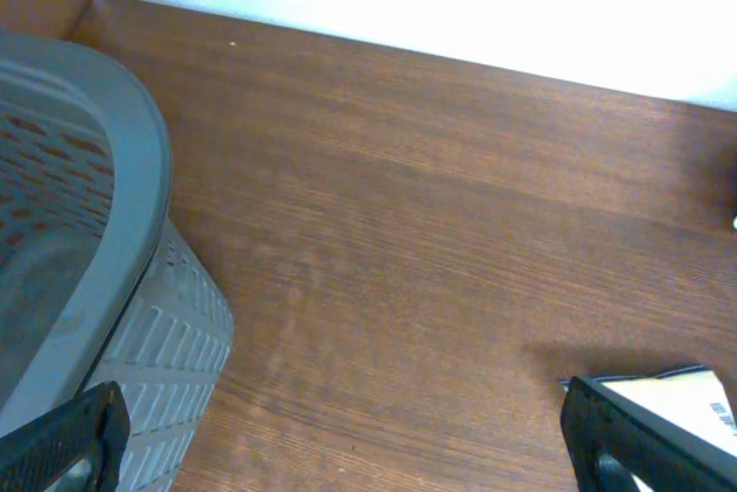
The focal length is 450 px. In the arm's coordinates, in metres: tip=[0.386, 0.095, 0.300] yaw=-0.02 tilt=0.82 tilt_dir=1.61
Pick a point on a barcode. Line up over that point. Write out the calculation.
Barcode: at (718, 407)
Going straight down, the gripper lands at: (367, 413)
Error right in the image ≈ 0.282 m
Error up in the image ≈ 0.007 m
Image right, in the arm's axes = (cos(yaw), sin(yaw)) = (cos(-0.02), sin(-0.02)) = (1.000, -0.020)
Image up, in the arm's axes = (-sin(yaw), cos(yaw)) = (0.020, 1.000)
Move = error right · image right + error up · image up = 0.282 · (1.000, -0.020) + 0.007 · (0.020, 1.000) = (0.282, 0.001) m
New position = tip + move = (0.386, 0.095) + (0.282, 0.001) = (0.668, 0.096) m
Distance to move = √(0.282² + 0.001²) = 0.282 m
Lined up already (within 0.02 m)? 0.282 ≥ 0.02, so no
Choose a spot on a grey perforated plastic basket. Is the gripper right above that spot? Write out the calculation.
Grey perforated plastic basket: at (6, 294)
Going straight down, the gripper lands at: (367, 413)
Error right in the image ≈ -0.330 m
Error up in the image ≈ 0.097 m
Image right, in the arm's axes = (cos(yaw), sin(yaw)) = (cos(-0.02), sin(-0.02)) = (1.000, -0.020)
Image up, in the arm's axes = (-sin(yaw), cos(yaw)) = (0.020, 1.000)
Move = error right · image right + error up · image up = -0.330 · (1.000, -0.020) + 0.097 · (0.020, 1.000) = (-0.328, 0.104) m
New position = tip + move = (0.386, 0.095) + (-0.328, 0.104) = (0.058, 0.199) m
Distance to move = √((-0.328)² + 0.104²) = 0.344 m
Lined up (within 0.02 m)? 0.344 ≥ 0.02, so no
